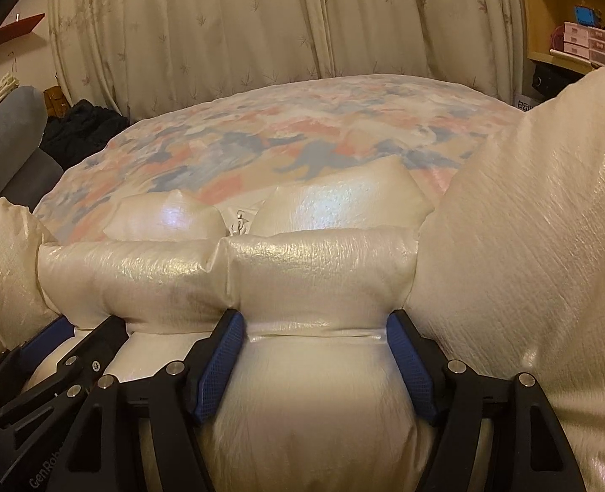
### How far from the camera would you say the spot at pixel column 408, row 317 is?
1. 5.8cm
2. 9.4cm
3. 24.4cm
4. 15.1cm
2

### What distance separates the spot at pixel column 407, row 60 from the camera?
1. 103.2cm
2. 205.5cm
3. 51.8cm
1

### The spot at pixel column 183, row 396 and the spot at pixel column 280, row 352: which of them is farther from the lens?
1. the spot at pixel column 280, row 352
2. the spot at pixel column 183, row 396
1

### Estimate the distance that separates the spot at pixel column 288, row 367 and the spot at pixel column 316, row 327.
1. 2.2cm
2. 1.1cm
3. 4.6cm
1

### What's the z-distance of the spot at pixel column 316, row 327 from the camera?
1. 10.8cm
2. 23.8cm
1

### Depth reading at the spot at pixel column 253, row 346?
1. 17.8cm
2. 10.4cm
2

